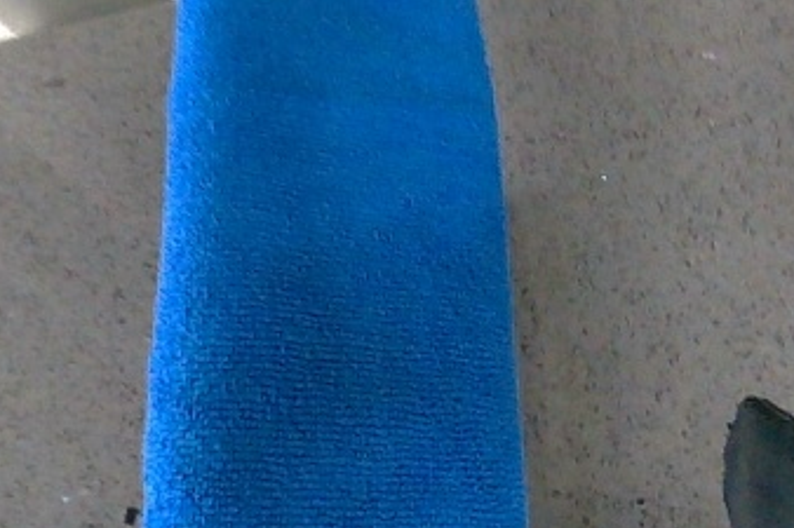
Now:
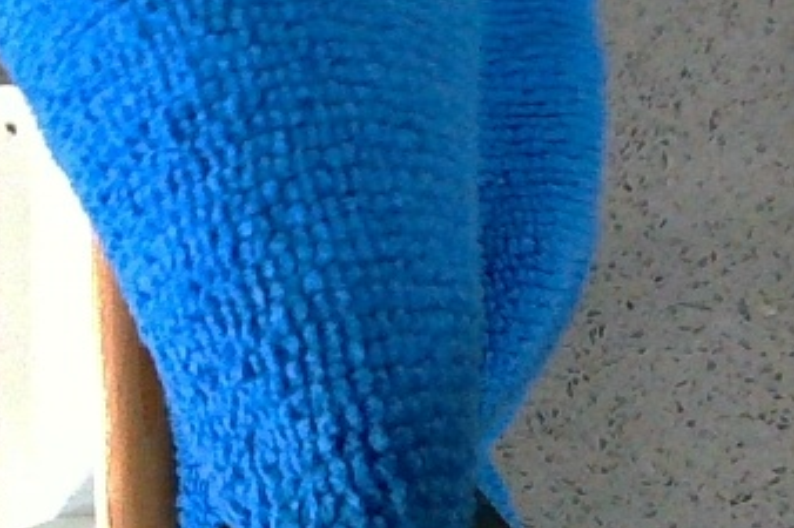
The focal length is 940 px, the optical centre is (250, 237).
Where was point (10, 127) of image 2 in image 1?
hidden
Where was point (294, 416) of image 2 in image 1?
moved
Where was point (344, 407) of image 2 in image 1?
moved
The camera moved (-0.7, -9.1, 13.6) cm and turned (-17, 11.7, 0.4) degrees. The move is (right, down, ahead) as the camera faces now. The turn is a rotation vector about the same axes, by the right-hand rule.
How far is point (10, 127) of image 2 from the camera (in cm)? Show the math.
Match in image 1: hidden, so can't triangulate
Estimated depth ~ 27.7 cm
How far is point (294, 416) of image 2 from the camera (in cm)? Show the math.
Match in image 1: it moved, so can't triangulate
Estimated depth ~ 6.8 cm
